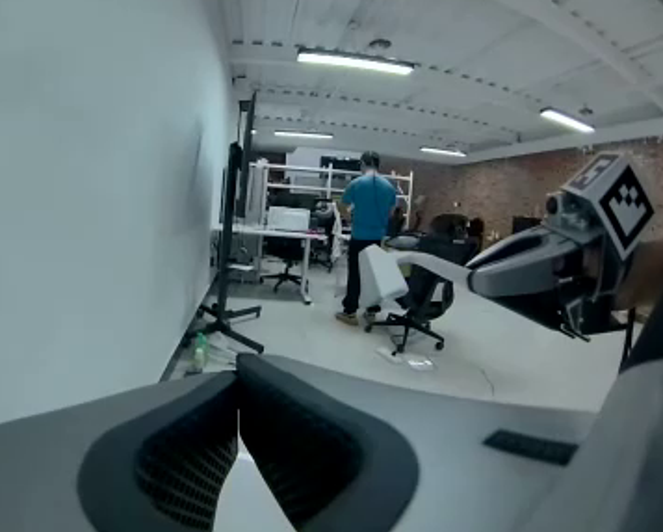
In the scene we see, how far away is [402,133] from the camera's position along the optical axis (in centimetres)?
497.8

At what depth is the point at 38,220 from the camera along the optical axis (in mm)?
337

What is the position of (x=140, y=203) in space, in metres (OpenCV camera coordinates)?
(-0.677, -0.216, 0.828)

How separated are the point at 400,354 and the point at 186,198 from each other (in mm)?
1891

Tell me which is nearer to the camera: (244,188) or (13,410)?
(13,410)

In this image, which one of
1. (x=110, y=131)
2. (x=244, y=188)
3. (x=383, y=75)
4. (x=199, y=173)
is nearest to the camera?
(x=110, y=131)

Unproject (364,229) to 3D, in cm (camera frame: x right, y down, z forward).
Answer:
(29.1, -30.5, 247.3)

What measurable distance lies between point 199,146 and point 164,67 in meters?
0.862

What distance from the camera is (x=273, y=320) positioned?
7.986 feet

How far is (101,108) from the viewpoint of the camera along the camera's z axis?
0.481 m

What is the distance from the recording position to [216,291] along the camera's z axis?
2773mm

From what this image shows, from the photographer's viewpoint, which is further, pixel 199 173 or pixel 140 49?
pixel 199 173

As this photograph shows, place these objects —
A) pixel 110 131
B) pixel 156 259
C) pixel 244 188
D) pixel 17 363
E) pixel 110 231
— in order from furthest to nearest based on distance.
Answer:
pixel 244 188, pixel 156 259, pixel 110 231, pixel 110 131, pixel 17 363

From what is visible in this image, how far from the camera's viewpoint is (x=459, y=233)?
2.026 metres

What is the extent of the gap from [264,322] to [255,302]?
44.6 cm

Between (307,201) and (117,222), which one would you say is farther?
(307,201)

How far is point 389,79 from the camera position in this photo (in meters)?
3.584

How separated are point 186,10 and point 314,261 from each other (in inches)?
157.84

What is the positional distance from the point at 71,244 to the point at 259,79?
12.814 feet

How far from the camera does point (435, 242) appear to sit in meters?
2.009

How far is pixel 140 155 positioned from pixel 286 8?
2.285 m

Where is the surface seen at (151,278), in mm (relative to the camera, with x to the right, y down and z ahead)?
(-755, 73, 1033)

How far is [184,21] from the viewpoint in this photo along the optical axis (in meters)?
0.938
